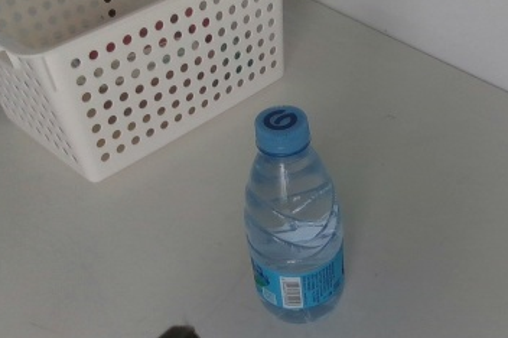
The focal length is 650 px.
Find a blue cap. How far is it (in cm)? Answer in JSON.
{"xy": [283, 130], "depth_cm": 37.8}
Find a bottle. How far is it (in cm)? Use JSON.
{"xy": [292, 218], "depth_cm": 40.6}
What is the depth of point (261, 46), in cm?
65.0
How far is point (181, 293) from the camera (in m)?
0.495
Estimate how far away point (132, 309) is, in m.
0.485
